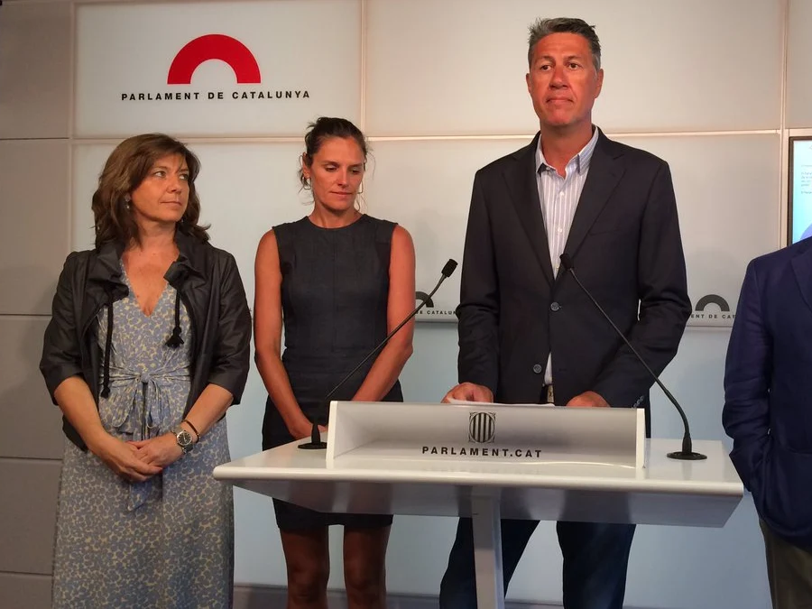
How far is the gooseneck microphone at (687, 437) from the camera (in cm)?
172.8
